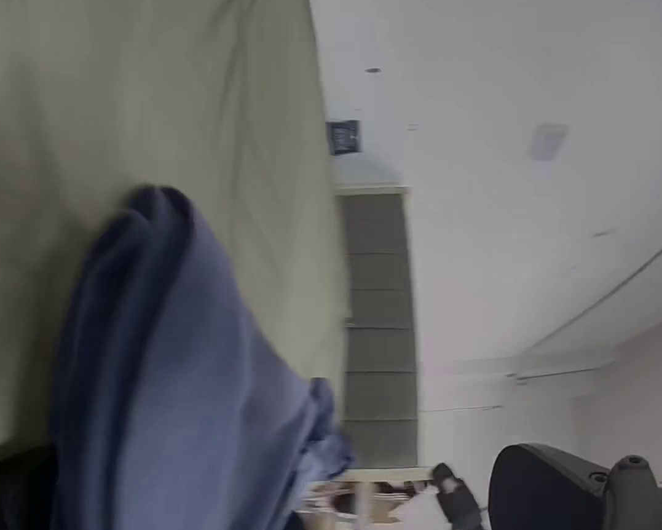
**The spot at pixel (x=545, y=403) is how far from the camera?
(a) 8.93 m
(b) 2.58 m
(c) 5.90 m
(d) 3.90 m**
(d) 3.90 m

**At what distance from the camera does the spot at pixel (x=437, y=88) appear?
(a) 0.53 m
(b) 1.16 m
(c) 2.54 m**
(b) 1.16 m

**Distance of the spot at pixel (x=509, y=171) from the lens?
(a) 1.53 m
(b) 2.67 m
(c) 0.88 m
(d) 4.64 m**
(a) 1.53 m

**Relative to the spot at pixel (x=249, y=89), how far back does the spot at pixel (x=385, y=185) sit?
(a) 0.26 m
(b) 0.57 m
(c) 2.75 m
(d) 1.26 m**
(d) 1.26 m

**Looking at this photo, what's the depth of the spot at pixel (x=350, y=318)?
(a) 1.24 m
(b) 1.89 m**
(a) 1.24 m

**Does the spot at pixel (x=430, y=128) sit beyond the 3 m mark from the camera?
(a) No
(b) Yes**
(a) No

